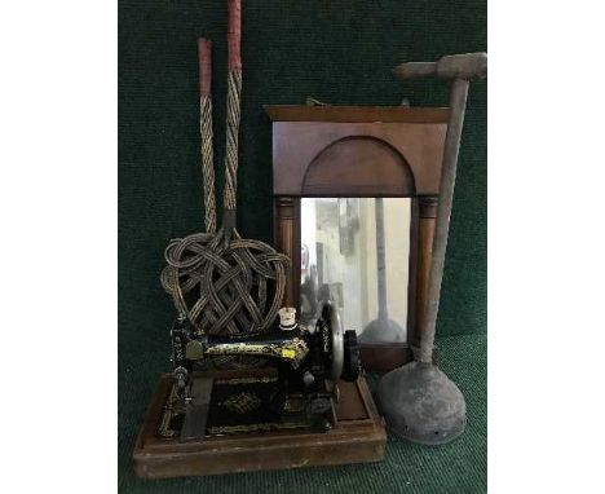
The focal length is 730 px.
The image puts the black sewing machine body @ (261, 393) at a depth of 1.4 metres.
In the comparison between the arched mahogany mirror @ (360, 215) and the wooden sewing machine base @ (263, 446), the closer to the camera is the wooden sewing machine base.
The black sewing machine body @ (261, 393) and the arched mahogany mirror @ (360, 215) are 0.4 metres apart.
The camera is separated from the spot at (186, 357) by 1.3 metres.
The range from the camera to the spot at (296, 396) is 1.3 metres.
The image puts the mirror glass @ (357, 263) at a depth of 1.5 metres.
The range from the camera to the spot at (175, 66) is 1.5 metres.
